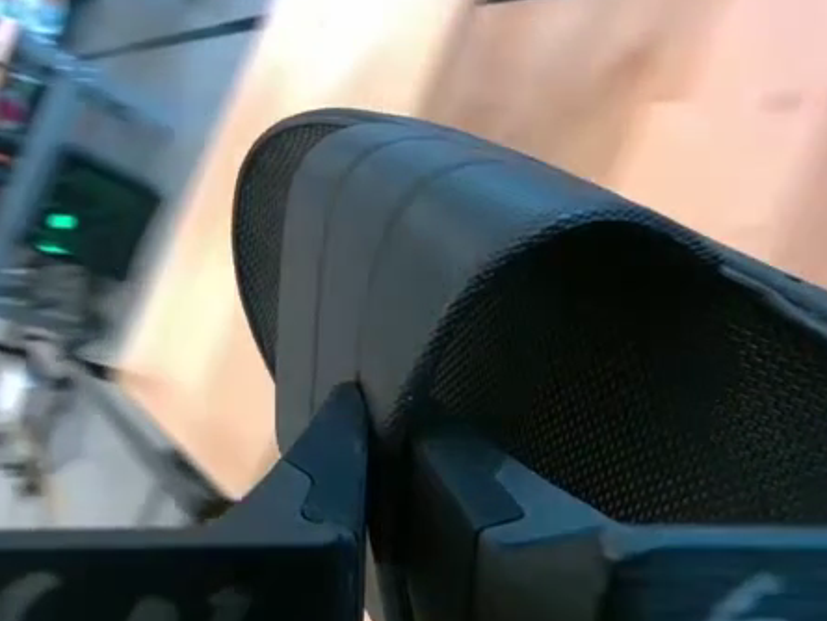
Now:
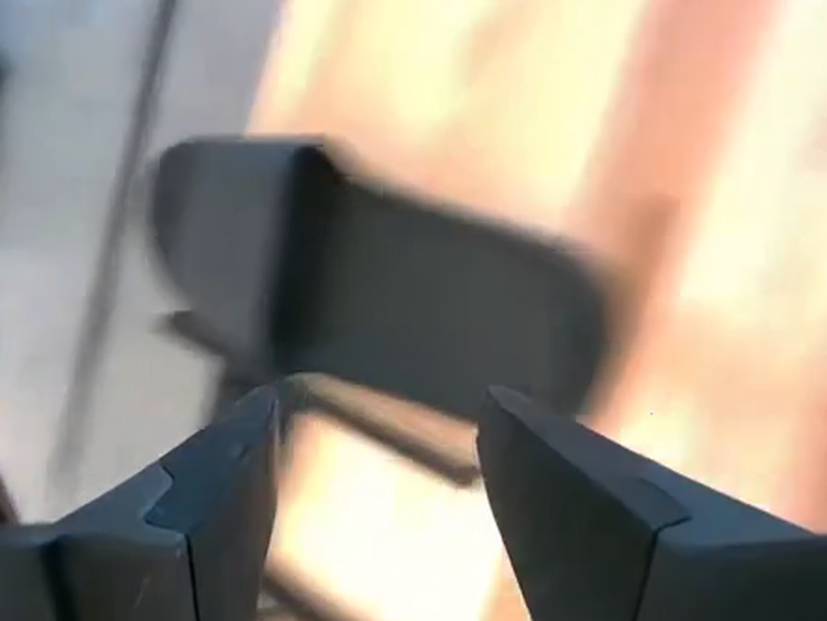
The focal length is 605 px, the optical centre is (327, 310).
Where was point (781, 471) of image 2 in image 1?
hidden
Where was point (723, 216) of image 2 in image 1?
hidden
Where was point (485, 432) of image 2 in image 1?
on the gripper
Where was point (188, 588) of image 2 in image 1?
on the gripper
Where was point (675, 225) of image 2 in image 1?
hidden
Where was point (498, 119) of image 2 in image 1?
hidden
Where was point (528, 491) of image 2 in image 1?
on the gripper
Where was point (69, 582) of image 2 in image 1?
on the gripper
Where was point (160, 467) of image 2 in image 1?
on the gripper
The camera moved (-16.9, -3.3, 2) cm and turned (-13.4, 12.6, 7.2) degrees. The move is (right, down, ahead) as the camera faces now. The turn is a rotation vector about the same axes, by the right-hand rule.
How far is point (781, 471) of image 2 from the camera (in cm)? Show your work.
Match in image 1: hidden, so can't triangulate
Depth by eye ≈ 33.2 cm
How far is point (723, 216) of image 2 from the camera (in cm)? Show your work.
Match in image 1: hidden, so can't triangulate
Depth by eye ≈ 35.2 cm
